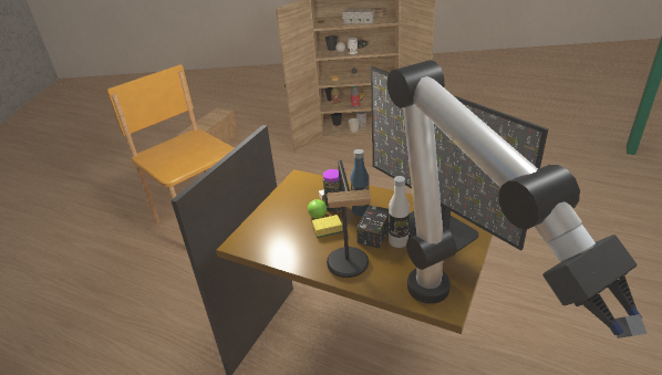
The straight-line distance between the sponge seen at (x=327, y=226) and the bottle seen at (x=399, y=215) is 0.25 meters.
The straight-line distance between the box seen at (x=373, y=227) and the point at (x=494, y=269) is 1.16 meters.
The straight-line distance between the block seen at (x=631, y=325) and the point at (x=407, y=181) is 0.84 meters.
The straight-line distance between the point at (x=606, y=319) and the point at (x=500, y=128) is 0.53 meters.
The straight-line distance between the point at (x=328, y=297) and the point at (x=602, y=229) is 1.49 meters.
